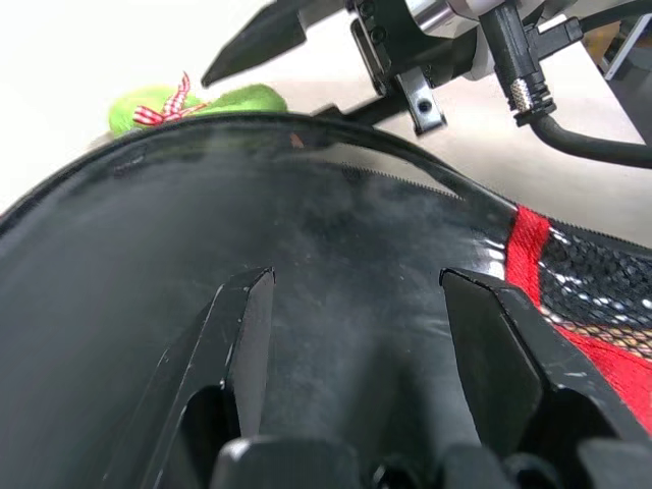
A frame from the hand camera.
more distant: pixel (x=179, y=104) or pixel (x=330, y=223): pixel (x=179, y=104)
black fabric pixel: (x=337, y=225)
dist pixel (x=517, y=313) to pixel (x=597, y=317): 8.2 centimetres
